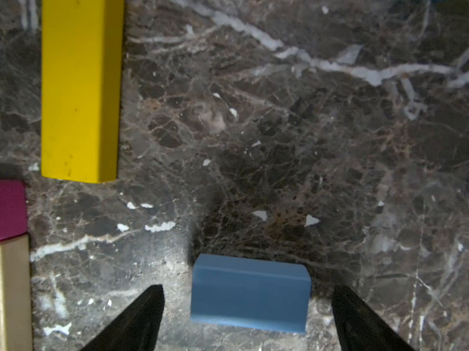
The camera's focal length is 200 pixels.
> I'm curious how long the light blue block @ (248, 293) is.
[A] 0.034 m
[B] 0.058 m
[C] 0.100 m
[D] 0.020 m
[B] 0.058 m
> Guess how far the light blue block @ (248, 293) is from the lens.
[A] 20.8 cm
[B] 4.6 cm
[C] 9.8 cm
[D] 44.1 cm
[C] 9.8 cm
